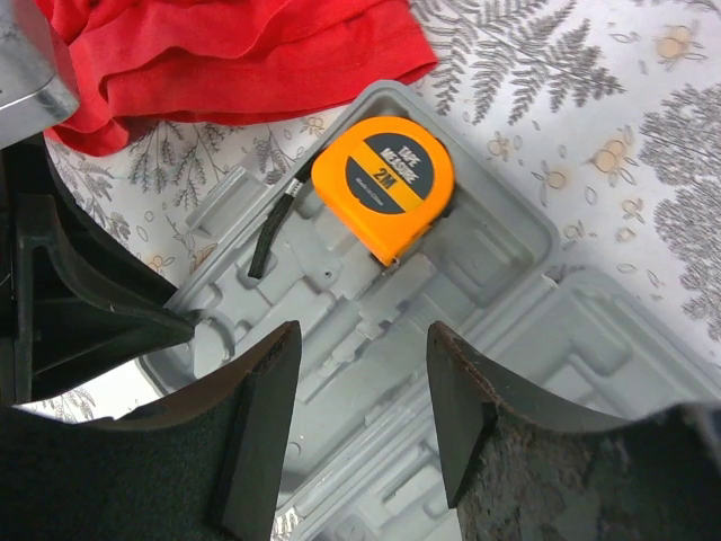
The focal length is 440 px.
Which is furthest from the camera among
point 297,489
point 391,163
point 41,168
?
point 297,489

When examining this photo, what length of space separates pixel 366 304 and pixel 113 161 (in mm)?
187

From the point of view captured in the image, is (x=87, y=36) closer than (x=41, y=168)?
No

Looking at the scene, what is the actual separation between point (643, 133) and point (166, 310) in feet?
0.815

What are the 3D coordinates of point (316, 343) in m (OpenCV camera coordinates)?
(-0.024, 0.034, 0.223)

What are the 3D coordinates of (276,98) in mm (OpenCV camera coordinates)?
(-47, -95, 237)

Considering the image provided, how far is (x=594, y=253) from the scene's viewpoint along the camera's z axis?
0.691 feet

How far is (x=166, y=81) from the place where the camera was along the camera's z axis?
8.78 inches

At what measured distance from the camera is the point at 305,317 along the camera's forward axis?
0.745 feet

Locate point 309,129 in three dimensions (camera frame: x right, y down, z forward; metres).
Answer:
(-0.031, -0.081, 0.244)

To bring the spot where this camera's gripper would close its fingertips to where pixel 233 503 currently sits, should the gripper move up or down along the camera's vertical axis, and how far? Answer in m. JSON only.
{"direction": "down", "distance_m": 0.021}

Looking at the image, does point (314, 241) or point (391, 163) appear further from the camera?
point (314, 241)

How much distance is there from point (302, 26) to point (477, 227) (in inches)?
5.45

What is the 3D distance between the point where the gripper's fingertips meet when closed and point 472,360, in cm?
5.3

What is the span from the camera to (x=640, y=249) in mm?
206

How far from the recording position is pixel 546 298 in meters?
0.211

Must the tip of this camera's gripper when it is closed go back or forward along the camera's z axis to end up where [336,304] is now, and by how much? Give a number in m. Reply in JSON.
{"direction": "forward", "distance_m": 0.074}

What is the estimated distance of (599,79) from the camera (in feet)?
0.697

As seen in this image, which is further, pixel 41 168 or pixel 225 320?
pixel 225 320

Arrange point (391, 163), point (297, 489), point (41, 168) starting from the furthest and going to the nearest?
point (297, 489)
point (391, 163)
point (41, 168)

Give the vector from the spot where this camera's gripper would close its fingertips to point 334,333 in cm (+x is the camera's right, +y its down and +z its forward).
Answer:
(-1.4, 1.0, 7.1)

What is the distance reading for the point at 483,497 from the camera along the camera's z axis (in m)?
0.077

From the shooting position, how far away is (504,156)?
0.725ft

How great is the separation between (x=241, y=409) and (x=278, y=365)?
30 millimetres

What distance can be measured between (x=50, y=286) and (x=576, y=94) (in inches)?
9.63

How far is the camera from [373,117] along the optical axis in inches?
8.85

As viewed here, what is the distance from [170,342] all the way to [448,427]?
176mm
